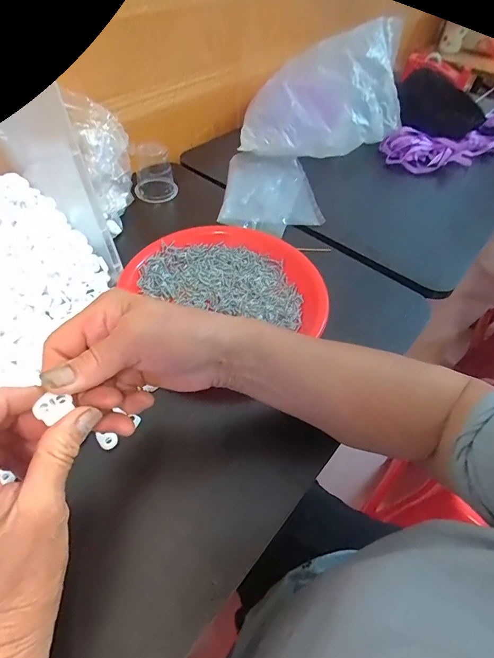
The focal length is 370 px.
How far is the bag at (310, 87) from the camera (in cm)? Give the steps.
Edges: (244, 116), (400, 115)
True span ~ 26.0 cm
Span in the image = sqrt((400 - 244)**2 + (116 - 115)**2) = 156 px
Distance = focal length * true span / span in the image = 370 * 26.0 / 156 = 61.7 cm
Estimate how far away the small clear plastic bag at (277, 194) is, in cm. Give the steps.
Edges: (216, 219), (324, 219)
True span ~ 16.5 cm
Span in the image = 324 - 216 = 108 px
Distance = focal length * true span / span in the image = 370 * 16.5 / 108 = 56.5 cm
